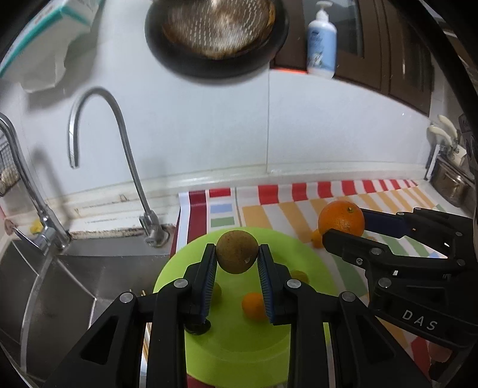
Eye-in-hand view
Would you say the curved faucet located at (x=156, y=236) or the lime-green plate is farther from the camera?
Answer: The curved faucet
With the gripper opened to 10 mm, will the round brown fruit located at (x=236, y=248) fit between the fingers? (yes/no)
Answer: No
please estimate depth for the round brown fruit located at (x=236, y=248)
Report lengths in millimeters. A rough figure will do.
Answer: About 101 mm
